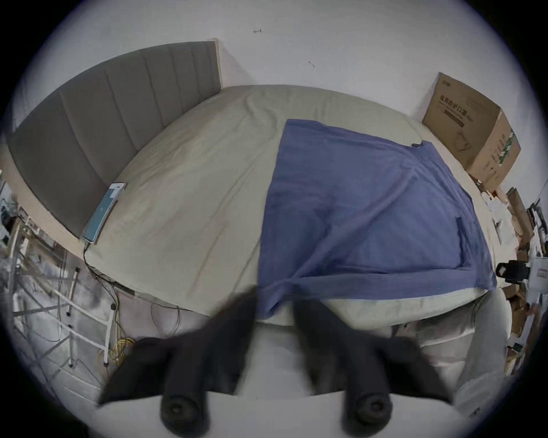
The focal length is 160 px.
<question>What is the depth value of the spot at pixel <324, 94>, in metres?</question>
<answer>0.679 m</answer>
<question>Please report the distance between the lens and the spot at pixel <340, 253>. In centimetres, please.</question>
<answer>20.2 cm</answer>
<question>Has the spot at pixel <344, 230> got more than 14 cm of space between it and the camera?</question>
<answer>Yes</answer>
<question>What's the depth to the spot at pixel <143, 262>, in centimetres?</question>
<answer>19.4 cm</answer>
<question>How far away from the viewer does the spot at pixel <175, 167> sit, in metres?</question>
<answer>0.315 m</answer>
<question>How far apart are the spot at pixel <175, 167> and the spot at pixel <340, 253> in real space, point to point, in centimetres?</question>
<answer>37.0 cm</answer>
